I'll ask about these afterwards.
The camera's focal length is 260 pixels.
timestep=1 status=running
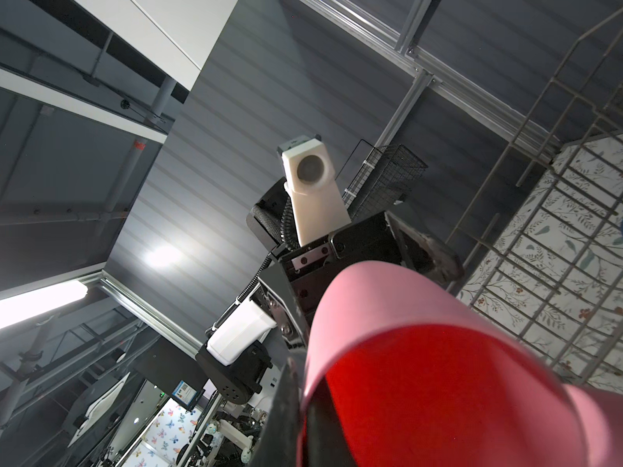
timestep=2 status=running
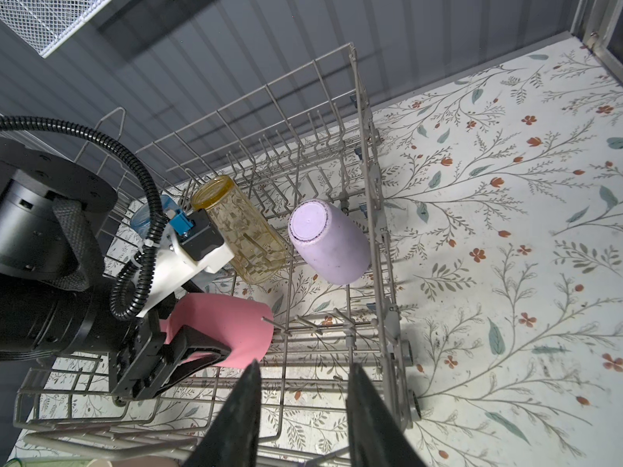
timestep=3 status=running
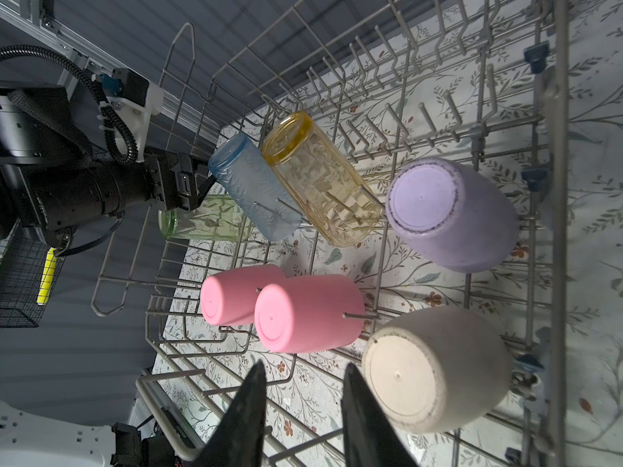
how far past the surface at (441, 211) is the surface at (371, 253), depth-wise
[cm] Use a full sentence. From the camera, the surface at (371, 253) is more distant than the surface at (441, 211) by 19.3 cm.
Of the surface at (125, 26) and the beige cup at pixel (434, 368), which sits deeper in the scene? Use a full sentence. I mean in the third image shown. Given the surface at (125, 26) and the beige cup at pixel (434, 368), the farther one from the lens is the surface at (125, 26).
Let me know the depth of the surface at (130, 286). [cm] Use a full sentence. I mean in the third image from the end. Looking through the camera, the surface at (130, 286) is about 84.1 cm away.
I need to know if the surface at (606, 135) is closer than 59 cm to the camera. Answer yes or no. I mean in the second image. yes
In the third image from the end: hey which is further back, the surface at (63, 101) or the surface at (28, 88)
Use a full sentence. Between the surface at (28, 88) and the surface at (63, 101), the one that lies farther from the camera is the surface at (63, 101).
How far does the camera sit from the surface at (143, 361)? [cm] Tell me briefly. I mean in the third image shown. The depth at the surface at (143, 361) is 76.0 cm.
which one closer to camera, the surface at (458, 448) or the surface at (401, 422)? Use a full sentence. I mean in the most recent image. Depth-wise, of the surface at (458, 448) and the surface at (401, 422), the nearer is the surface at (401, 422).
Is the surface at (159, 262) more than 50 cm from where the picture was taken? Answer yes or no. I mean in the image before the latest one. no
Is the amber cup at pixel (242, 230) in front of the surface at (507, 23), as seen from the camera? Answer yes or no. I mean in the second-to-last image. yes
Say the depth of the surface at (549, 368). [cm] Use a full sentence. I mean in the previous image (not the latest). By my estimate, the surface at (549, 368) is 25.8 cm from the camera.
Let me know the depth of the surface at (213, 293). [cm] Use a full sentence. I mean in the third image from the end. From where the picture was taken, the surface at (213, 293) is about 82.2 cm away.
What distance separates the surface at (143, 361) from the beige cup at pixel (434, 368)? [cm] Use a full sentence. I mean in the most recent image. Between the surface at (143, 361) and the beige cup at pixel (434, 368), the distance is 87.7 cm.
